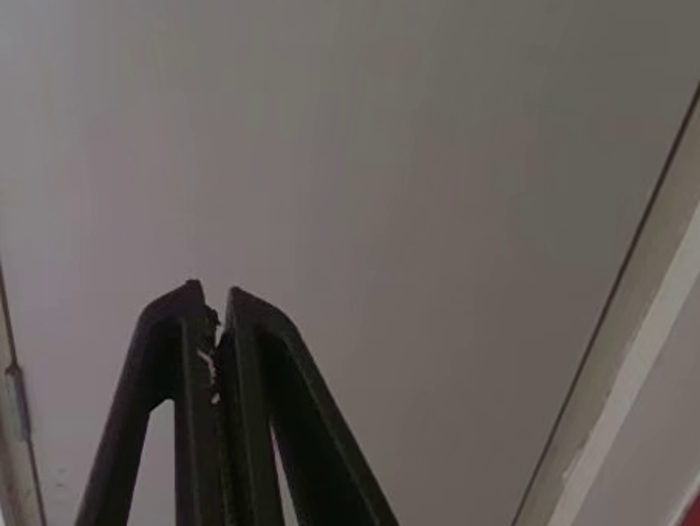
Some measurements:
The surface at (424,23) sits 28.5 inches from the camera.
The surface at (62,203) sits 32.0 inches from the camera.
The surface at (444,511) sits 42.1 inches from the camera.
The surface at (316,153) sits 31.0 inches from the camera.
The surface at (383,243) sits 33.3 inches from the camera.
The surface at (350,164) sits 31.3 inches from the camera.
